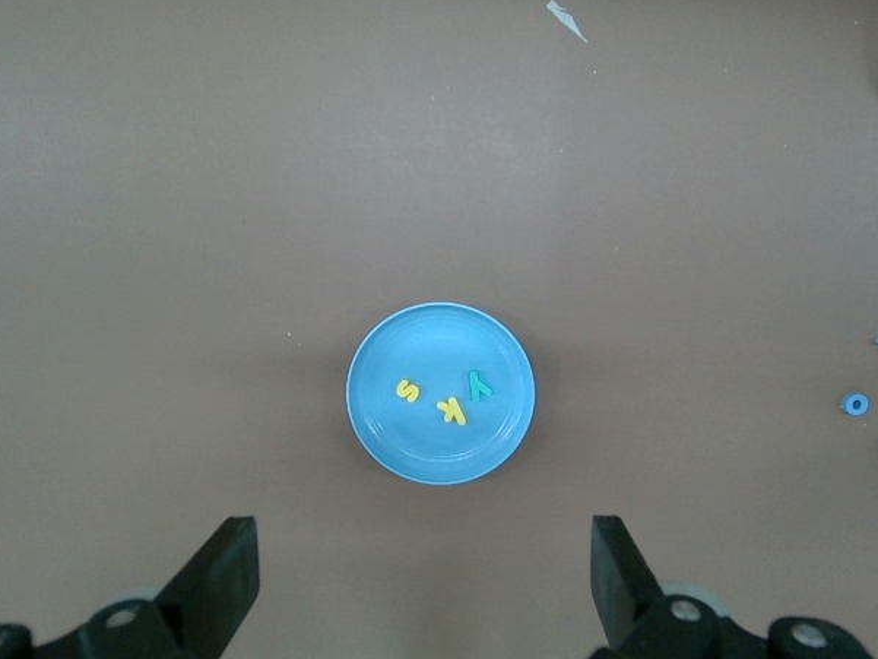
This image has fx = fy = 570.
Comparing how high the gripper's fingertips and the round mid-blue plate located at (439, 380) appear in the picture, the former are lower.
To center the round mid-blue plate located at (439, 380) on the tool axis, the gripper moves 0.015 m to the left and 0.048 m down.
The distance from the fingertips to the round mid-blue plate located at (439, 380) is 0.448 m.
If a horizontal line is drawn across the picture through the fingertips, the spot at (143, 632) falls below it.
